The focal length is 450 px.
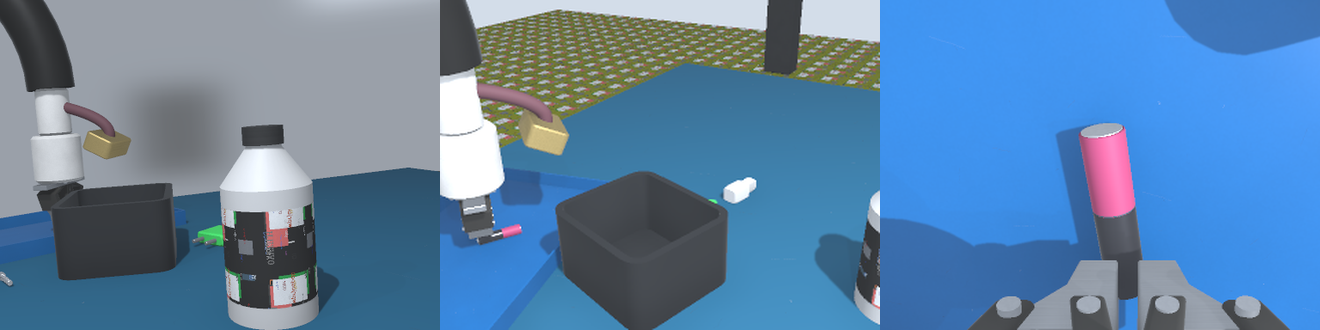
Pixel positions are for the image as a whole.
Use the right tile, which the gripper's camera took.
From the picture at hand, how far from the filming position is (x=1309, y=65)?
0.322ft

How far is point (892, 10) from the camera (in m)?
0.10

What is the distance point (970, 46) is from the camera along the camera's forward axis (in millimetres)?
101

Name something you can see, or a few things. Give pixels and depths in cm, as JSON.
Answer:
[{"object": "tray", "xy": [1227, 104], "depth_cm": 10.2}, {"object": "battery", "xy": [1114, 201], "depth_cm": 10.1}]

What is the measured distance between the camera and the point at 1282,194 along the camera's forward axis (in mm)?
110

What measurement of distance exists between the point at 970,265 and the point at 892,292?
0.084ft

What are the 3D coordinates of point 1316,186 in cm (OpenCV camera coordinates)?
(5.4, 0.5, 10.8)

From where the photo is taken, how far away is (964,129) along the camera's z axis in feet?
0.35

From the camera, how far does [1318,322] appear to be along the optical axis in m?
0.12

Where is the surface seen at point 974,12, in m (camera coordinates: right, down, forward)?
(-0.026, -0.032, 0.099)

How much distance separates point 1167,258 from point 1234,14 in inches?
2.44

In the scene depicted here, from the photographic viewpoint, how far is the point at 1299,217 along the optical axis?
112 millimetres

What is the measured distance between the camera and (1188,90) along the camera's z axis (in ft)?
0.33
